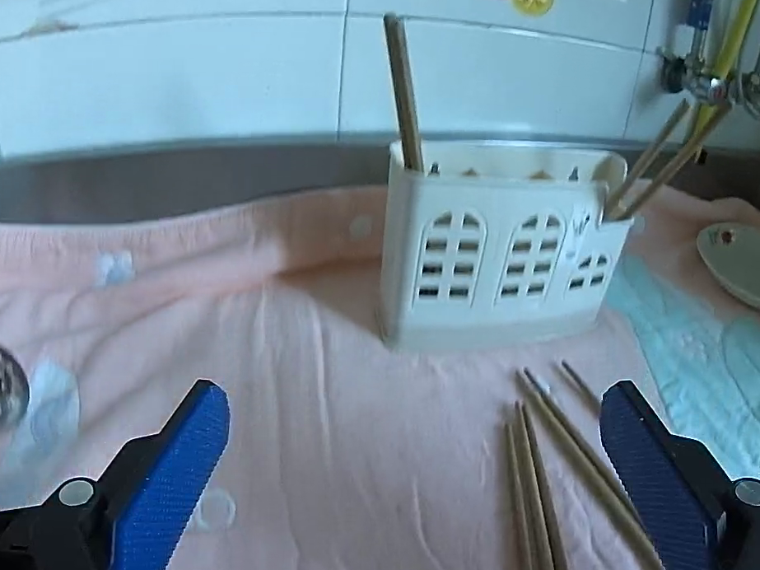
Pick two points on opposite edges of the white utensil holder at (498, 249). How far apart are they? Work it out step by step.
Actual size ≈ 15.8 cm
Edges: (504, 345), (509, 143)
Size in the image = √((509 - 504)² + (345 - 143)²) = 202 px
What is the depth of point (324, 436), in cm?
30.0
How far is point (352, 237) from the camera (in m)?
0.460
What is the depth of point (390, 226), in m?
0.356
